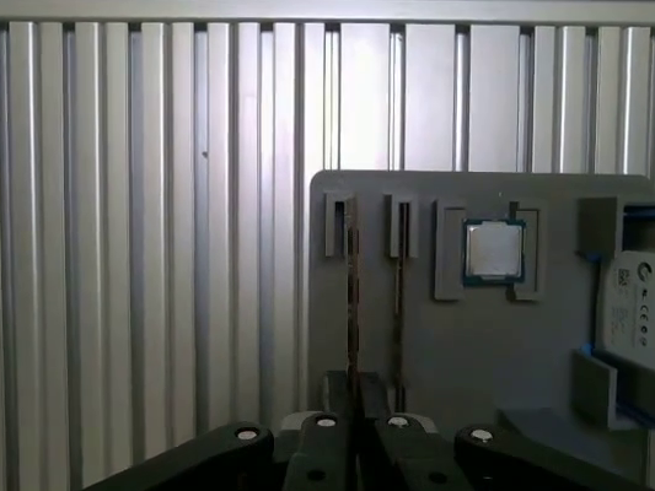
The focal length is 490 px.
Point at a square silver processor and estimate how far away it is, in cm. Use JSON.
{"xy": [494, 242], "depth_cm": 27.6}
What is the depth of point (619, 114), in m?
0.293
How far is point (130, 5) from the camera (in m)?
0.288
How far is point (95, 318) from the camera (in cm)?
29.6
